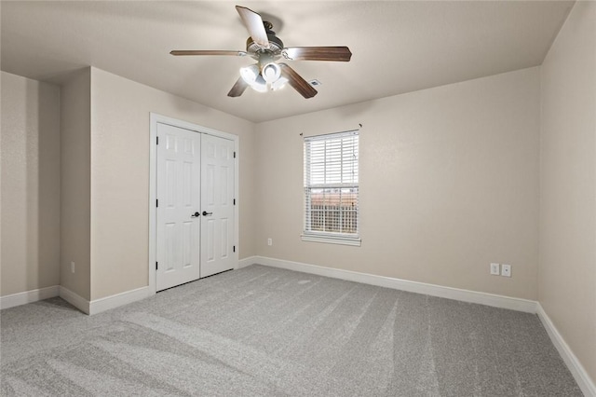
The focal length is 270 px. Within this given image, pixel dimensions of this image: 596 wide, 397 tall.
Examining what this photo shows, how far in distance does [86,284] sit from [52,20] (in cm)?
248

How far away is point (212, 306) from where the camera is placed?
3039 mm

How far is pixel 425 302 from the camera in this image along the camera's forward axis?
3.15m

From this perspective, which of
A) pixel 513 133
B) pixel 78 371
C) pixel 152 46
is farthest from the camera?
pixel 513 133

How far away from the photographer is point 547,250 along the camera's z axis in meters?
2.57

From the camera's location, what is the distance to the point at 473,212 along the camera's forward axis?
125 inches

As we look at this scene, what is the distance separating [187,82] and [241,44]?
1142mm

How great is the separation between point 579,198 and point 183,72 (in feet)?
12.0

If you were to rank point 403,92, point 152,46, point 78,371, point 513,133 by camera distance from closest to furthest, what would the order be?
point 78,371, point 152,46, point 513,133, point 403,92

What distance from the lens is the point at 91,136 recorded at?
9.50ft

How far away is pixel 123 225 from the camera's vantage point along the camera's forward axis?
3160 mm

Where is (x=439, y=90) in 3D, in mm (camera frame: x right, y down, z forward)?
(1736, -1324, 3355)

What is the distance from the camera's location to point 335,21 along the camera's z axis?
7.04 feet

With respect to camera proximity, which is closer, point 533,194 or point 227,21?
point 227,21

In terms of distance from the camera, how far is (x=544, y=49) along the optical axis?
252cm

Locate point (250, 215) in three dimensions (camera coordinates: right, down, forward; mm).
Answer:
(-872, 313, 4957)

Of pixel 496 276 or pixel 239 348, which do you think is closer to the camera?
pixel 239 348

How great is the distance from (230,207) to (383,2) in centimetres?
350

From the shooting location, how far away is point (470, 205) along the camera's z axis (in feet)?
10.4

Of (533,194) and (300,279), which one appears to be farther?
(300,279)

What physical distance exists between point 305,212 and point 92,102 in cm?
310

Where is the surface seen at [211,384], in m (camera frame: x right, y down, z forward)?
(-0.55, 1.19, 1.75)

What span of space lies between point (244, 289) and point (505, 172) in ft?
11.1
